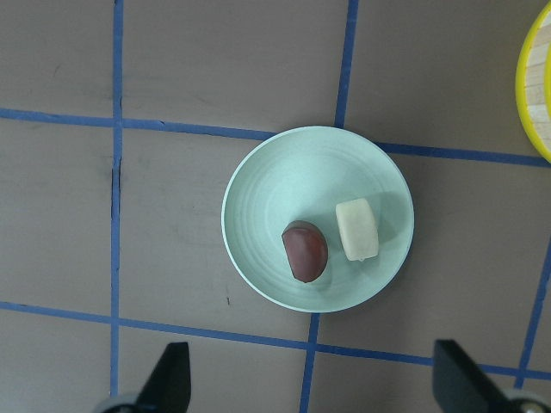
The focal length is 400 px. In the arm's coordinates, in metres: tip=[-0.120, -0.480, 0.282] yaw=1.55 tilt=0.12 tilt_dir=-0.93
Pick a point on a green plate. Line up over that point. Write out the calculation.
Green plate: pixel (306, 169)
Where the gripper would land: (313, 214)
Gap right in the picture ≈ -0.008 m
Gap up in the picture ≈ 0.049 m
Picture right, in the arm's axes = (cos(yaw), sin(yaw)) = (cos(1.55), sin(1.55)) = (0.021, 1.000)
Picture up, in the arm's axes = (-sin(yaw), cos(yaw)) = (-1.000, 0.021)
Move = gap right · picture right + gap up · picture up = -0.008 · (0.021, 1.000) + 0.049 · (-1.000, 0.021) = (-0.049, -0.007) m
Target = tip + move = (-0.120, -0.480) + (-0.049, -0.007) = (-0.169, -0.487) m
Length of the move = √((-0.049)² + (-0.007)²) = 0.049 m
Already lined up (within 0.02 m)? 0.049 ≥ 0.02, so no
